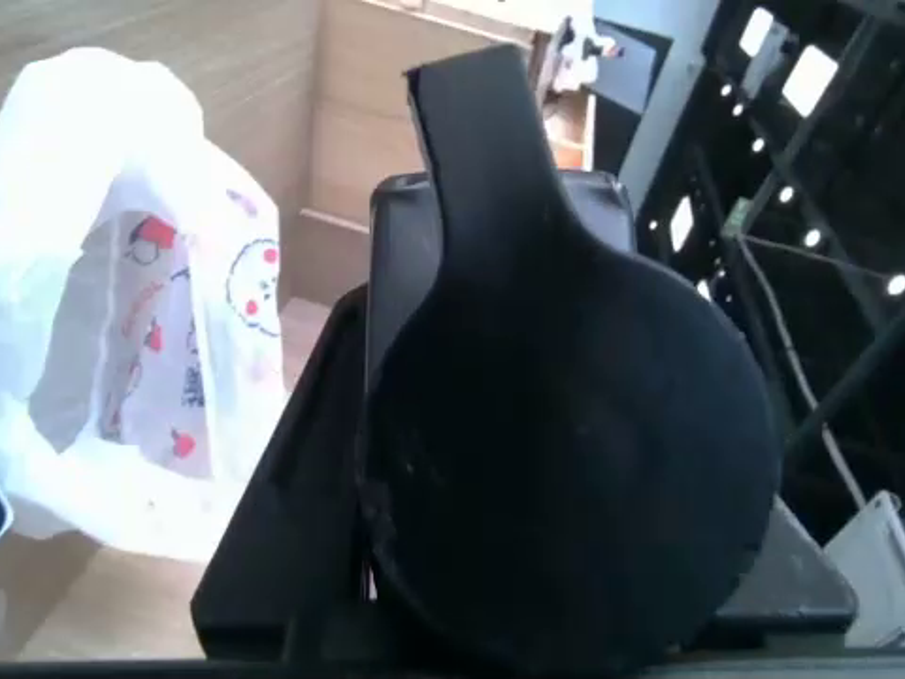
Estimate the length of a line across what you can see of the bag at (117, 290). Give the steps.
Real span ≈ 30.4 cm
Edges: (81, 528), (152, 62)
Span in pixels = √((152 - 81)² + (528 - 62)²) = 471 px
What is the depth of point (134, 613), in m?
0.522
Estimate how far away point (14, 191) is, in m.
0.306
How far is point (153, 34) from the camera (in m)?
0.410
